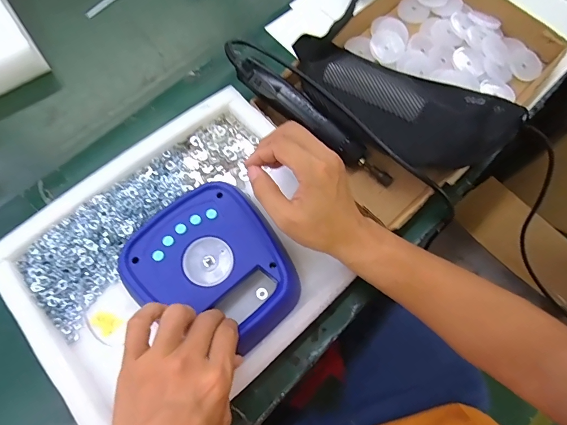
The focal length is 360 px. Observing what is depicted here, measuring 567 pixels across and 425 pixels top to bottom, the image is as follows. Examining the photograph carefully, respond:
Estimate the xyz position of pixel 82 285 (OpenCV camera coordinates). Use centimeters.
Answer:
(-22.5, 8.2, 40.2)

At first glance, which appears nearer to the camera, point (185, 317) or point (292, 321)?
point (185, 317)

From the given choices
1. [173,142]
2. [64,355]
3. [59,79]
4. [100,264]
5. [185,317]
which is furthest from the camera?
[59,79]

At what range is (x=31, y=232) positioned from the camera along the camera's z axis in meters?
0.41

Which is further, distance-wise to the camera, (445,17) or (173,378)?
(445,17)

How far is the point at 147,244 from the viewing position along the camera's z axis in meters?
0.38

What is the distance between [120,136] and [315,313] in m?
0.35

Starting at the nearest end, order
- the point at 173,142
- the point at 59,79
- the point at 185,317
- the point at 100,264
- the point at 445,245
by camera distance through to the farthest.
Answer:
1. the point at 185,317
2. the point at 100,264
3. the point at 173,142
4. the point at 59,79
5. the point at 445,245

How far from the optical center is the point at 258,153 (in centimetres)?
36.2

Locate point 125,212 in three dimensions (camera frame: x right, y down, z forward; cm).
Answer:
(-18.7, 0.0, 42.4)

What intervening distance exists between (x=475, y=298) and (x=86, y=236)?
0.43 m

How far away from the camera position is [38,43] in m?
0.54

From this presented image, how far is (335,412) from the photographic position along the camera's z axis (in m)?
0.57

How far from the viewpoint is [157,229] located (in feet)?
1.28

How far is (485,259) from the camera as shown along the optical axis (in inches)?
37.42

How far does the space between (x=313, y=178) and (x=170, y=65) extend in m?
0.35

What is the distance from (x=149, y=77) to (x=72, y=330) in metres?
0.37

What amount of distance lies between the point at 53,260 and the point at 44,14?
1.338ft

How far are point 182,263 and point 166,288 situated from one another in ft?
0.10

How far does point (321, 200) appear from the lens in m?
0.34

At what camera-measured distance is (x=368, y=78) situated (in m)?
0.49

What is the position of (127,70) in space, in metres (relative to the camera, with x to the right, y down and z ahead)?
(-0.234, -0.213, 0.540)

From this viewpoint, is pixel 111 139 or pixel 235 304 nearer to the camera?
pixel 235 304
